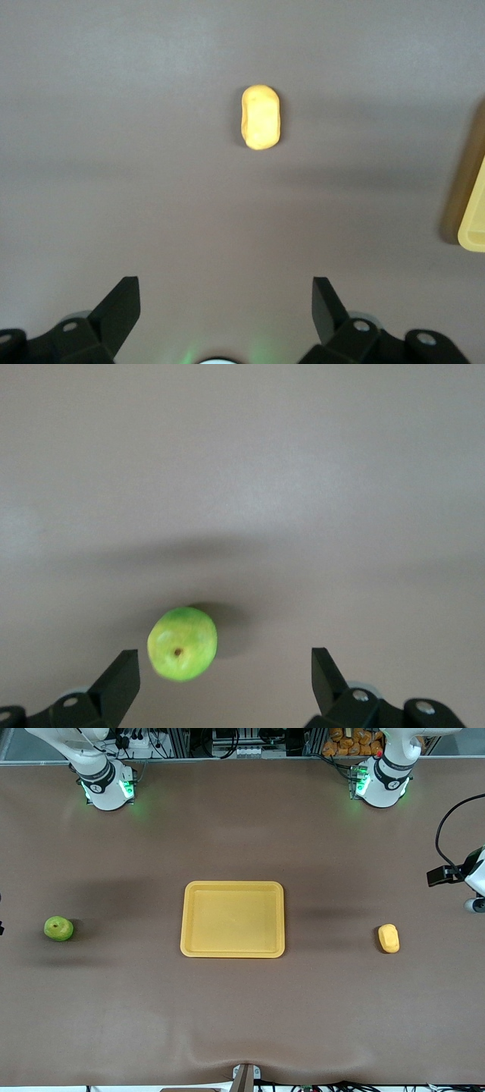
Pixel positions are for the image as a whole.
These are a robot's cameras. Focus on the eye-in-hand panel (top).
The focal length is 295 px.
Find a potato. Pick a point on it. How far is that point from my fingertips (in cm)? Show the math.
Where the fingertips would meet: at (226, 296), depth ≈ 16.4 cm
Potato: at (262, 117), depth ≈ 40.9 cm
Ahead = object depth - fingertip depth = 40.9 - 16.4 = 24.5 cm
Right of the fingertips ≈ 3.5 cm
Down from the fingertips ≈ -15.7 cm
Distance = √(ahead² + right² + down²) = √(24.5² + 3.5² + (-15.7)²) = 29.3 cm
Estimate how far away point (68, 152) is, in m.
0.503
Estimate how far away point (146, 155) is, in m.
0.493
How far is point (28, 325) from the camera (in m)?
0.649
